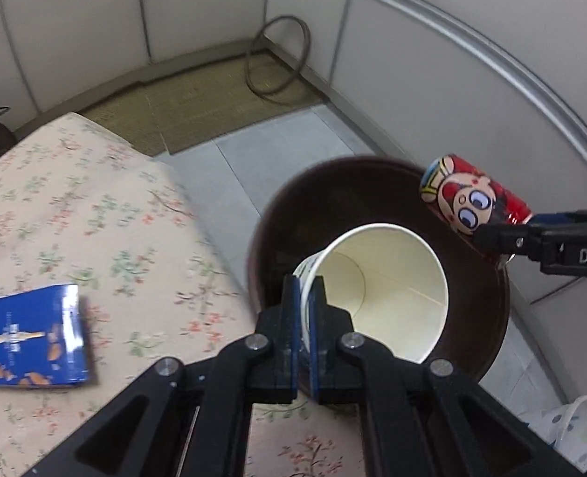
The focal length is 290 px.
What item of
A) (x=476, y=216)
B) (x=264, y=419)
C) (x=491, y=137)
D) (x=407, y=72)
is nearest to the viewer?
(x=476, y=216)

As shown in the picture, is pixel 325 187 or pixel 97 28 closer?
pixel 325 187

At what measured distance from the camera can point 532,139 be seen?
0.308 metres

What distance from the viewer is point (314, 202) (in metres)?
0.297

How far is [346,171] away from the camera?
28.6 centimetres

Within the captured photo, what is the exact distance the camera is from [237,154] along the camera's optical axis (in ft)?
2.131

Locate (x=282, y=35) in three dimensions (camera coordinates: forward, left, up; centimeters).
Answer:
(73.1, 4.1, 62.9)

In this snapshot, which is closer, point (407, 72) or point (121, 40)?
point (407, 72)

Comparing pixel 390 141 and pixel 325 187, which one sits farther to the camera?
pixel 390 141

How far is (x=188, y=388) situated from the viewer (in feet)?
0.210

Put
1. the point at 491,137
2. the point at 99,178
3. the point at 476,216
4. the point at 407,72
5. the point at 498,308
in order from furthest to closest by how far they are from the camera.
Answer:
the point at 407,72, the point at 491,137, the point at 99,178, the point at 498,308, the point at 476,216

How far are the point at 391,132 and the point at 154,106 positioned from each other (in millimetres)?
656

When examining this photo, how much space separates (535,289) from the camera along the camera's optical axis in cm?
40.7

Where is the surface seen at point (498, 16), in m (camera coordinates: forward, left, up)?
(0.244, -0.308, 0.325)

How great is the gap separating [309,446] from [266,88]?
2.835ft

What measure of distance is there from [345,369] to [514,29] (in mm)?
485

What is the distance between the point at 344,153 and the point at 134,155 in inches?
20.36

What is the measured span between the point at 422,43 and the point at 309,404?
1.846 ft

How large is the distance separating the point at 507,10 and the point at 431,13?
15.0 cm

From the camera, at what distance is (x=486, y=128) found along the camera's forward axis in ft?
1.234

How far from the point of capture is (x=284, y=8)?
2.143ft

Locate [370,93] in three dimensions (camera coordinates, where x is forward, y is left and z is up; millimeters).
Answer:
(577, -176, 327)

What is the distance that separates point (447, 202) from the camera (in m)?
0.165
